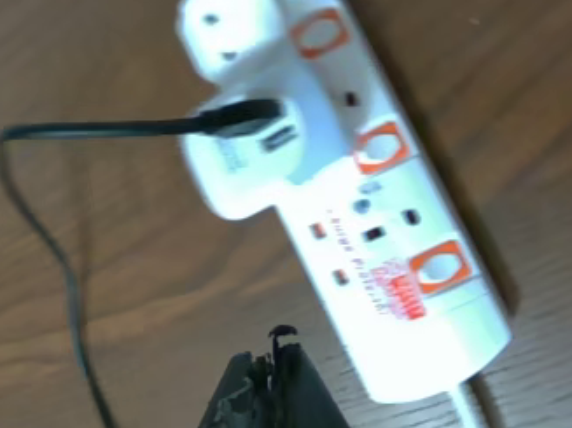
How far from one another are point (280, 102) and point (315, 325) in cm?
12.4

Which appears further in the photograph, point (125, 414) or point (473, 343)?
point (125, 414)

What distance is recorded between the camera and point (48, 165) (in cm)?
34.4

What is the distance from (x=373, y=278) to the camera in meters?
0.242

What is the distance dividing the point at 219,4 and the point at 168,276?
0.500 ft

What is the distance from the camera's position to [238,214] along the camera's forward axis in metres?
0.234

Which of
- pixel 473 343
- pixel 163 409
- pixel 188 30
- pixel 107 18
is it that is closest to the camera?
pixel 473 343

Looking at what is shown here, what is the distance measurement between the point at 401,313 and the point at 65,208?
216mm

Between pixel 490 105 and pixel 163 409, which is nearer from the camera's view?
pixel 490 105

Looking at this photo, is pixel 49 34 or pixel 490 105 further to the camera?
pixel 49 34

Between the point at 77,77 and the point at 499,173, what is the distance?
234 mm

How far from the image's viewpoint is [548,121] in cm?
23.0

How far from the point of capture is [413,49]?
9.67 inches

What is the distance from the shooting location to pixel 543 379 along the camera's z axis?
248mm

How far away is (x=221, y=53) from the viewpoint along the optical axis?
249 millimetres

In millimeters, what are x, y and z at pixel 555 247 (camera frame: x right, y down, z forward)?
(109, 13, 238)

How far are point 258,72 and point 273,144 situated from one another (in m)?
0.048

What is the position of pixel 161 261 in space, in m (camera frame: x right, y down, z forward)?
(-0.071, 0.027, 0.319)

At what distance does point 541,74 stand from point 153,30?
0.623 ft

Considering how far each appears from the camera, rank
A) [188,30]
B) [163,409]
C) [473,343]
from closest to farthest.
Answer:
[473,343], [188,30], [163,409]

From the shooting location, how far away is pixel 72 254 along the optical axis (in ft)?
1.140

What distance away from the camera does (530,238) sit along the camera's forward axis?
241 mm

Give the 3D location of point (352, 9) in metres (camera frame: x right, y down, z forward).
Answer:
(0.029, -0.092, 0.253)
